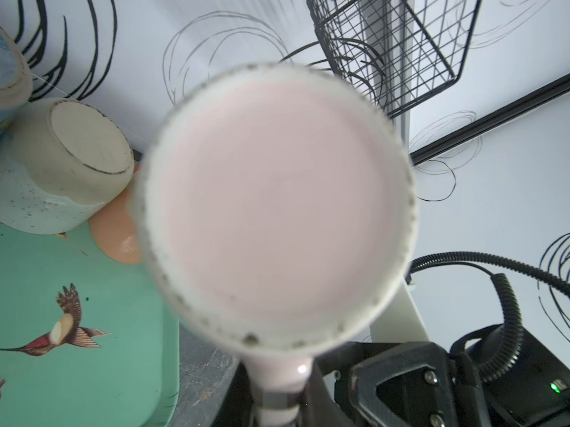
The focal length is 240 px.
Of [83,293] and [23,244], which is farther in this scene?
[83,293]

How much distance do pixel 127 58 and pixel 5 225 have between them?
0.218 m

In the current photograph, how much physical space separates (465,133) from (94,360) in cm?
86.8

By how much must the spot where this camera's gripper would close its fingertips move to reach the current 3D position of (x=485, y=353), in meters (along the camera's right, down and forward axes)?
(0.165, 0.055, 0.102)

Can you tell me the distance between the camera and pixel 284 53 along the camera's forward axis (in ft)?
1.158

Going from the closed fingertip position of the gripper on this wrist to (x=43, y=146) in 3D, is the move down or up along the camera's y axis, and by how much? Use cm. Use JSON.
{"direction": "up", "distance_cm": 9.7}

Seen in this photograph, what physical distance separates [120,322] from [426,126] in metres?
0.716

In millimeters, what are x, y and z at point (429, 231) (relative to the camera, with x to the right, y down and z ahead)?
(394, 46, 669)

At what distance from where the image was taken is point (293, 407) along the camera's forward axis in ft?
0.222

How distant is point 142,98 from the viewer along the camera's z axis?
0.339 m

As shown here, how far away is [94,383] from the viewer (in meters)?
0.210

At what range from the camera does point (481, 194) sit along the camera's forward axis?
0.639m

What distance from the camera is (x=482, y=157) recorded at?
65.8 centimetres

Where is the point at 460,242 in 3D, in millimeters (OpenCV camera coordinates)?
(454, 71, 633)

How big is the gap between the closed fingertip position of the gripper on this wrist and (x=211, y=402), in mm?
304

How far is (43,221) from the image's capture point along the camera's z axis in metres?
0.203

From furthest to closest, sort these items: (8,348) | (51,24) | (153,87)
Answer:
(153,87), (51,24), (8,348)

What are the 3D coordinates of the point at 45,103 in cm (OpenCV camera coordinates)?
(-18.3, -7.9, 17.7)

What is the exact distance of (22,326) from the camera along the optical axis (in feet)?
0.602

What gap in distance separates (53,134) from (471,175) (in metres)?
0.831

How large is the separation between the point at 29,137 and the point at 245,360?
0.719 ft

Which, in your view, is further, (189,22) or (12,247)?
(189,22)

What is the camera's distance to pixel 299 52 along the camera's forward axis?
358 millimetres

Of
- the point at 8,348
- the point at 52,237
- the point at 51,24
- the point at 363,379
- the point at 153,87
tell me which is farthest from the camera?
the point at 153,87

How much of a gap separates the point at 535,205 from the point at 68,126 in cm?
86.9

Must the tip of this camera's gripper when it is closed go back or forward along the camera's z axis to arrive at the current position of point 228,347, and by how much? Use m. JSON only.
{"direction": "back", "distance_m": 0.045}
